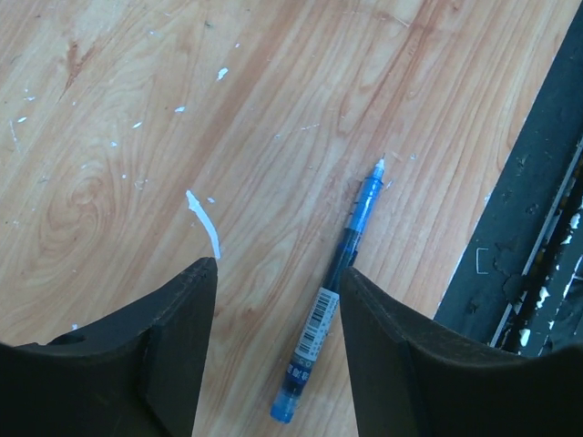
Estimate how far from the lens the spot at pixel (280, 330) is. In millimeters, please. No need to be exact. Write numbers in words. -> One hundred seventy-two millimetres.
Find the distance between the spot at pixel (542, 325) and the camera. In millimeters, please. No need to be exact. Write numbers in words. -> One hundred seventy-seven millimetres.
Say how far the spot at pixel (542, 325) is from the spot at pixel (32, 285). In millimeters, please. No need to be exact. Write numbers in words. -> Two hundred twenty-nine millimetres.
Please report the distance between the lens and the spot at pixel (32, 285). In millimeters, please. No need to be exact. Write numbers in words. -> One hundred seventy millimetres.
